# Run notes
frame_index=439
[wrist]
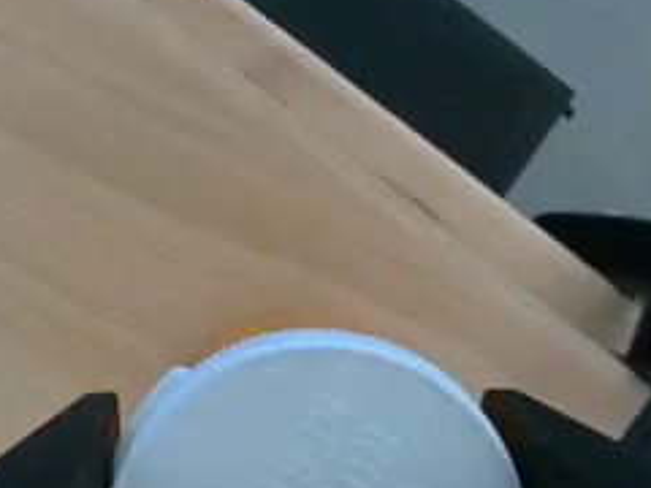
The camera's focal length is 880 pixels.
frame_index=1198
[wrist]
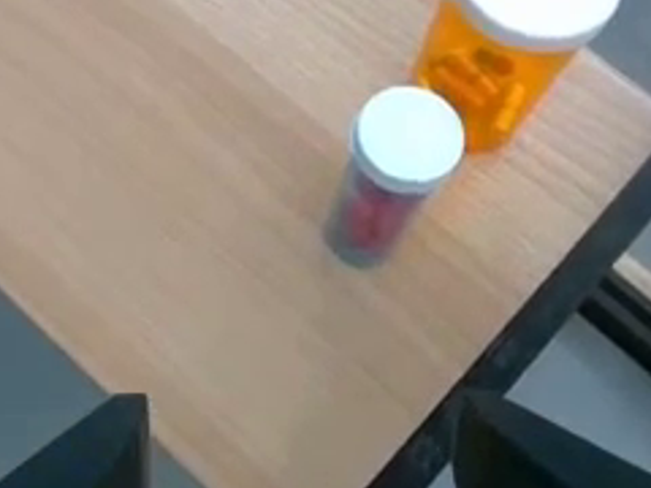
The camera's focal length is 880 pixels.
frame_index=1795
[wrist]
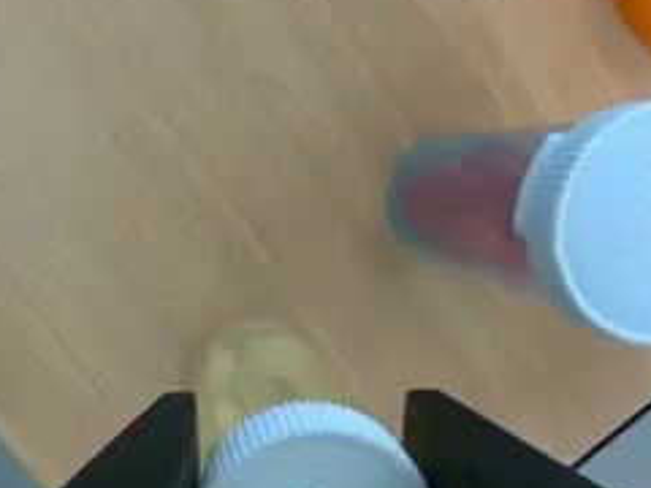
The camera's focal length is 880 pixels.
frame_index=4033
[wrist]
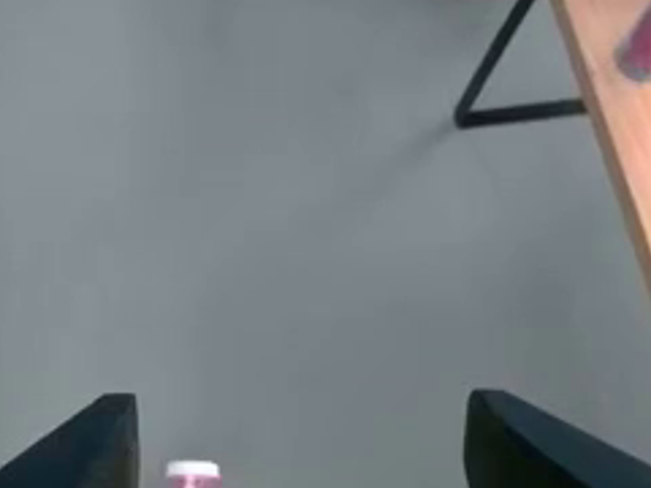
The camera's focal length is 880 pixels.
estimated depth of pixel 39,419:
18.0 in
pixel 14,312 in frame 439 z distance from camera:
5.7 in
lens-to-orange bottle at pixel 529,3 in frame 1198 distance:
9.2 in
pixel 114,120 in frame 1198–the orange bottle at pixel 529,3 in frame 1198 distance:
5.0 in
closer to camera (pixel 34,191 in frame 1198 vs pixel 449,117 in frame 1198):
pixel 449,117 in frame 1198
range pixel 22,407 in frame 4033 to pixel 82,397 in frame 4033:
1.3 in
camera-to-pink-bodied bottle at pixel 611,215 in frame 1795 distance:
3.8 in
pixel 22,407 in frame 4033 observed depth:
18.1 in
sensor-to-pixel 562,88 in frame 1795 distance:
6.3 in
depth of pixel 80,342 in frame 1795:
5.6 in
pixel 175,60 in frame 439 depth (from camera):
5.8 in
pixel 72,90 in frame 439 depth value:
5.7 in
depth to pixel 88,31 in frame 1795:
5.5 in
